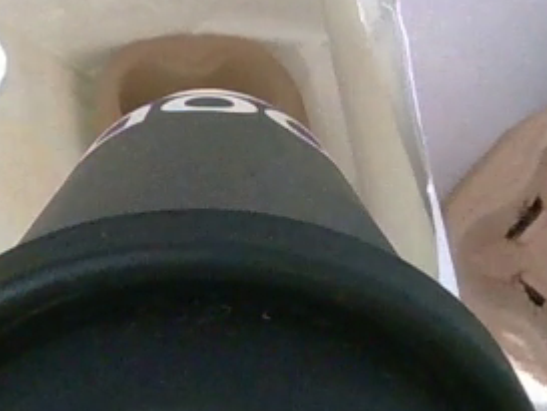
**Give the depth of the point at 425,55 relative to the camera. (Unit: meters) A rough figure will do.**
Looks like 0.40 m.

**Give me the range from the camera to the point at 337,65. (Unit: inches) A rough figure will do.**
Maybe 15 in.

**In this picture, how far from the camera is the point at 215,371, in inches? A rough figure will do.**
The depth is 3 in.

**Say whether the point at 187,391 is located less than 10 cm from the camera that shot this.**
yep

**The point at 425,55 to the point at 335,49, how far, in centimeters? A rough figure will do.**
About 5 cm.

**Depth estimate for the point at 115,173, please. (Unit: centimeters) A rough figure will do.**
Its depth is about 11 cm.

